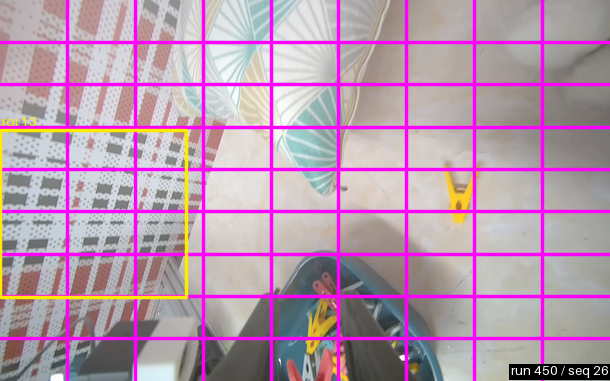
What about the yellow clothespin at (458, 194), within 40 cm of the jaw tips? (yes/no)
yes
